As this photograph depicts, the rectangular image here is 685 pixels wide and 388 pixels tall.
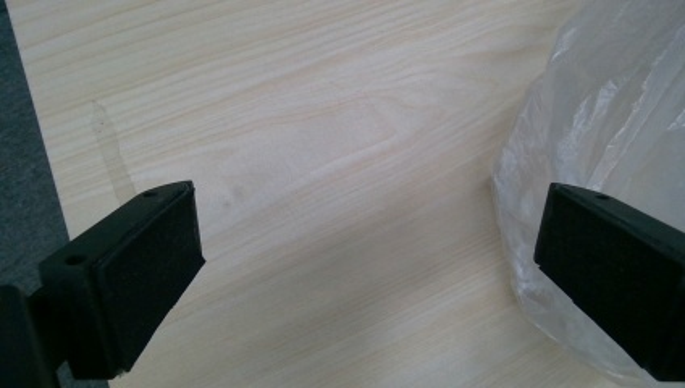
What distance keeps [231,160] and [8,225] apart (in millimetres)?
913

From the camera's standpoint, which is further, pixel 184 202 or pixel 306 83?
pixel 306 83

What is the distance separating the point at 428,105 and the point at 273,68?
3.61 inches

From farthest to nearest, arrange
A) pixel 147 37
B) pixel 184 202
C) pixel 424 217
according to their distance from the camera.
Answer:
pixel 147 37 > pixel 424 217 > pixel 184 202

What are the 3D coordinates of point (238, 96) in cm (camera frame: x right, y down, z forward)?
(-5.8, -5.5, 19.6)

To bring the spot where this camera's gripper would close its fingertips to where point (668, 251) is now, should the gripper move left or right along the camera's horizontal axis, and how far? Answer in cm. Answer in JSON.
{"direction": "right", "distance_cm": 5.1}

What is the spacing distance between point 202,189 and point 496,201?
0.498ft

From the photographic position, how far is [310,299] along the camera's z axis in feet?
0.55

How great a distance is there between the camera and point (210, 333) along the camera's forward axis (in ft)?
0.53

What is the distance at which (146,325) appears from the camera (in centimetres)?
7.0

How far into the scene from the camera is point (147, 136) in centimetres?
18.7

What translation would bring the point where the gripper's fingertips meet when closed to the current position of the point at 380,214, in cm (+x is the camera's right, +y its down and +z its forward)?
(0.9, 0.8, 6.9)

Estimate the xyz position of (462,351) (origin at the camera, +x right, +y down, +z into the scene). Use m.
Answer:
(0.056, 0.074, 0.164)

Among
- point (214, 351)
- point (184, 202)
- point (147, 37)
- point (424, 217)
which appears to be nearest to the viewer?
point (184, 202)

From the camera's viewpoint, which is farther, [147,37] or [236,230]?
[147,37]

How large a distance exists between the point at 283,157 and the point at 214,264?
0.06 metres

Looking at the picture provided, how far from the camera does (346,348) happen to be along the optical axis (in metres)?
0.16

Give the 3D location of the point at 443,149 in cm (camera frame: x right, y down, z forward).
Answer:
(5.5, -2.5, 19.2)

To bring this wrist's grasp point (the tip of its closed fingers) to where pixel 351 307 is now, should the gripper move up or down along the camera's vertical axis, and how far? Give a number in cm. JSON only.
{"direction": "down", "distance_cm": 5.2}

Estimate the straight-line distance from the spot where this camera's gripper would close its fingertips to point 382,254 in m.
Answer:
0.07

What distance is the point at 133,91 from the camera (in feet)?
0.64

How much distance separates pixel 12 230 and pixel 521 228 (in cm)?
102.4

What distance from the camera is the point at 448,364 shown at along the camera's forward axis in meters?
0.16

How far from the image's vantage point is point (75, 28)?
0.20m

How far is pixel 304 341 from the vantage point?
0.16 m

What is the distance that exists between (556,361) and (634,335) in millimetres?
112

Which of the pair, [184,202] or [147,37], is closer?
[184,202]
